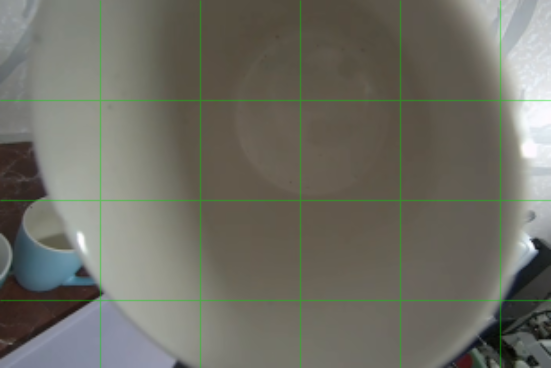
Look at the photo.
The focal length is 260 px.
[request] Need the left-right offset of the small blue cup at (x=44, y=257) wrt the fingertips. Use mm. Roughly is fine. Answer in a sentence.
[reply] The left/right gap between the gripper fingers and the small blue cup at (x=44, y=257) measures 262 mm left.
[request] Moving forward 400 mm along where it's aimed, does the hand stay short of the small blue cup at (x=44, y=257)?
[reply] Nope
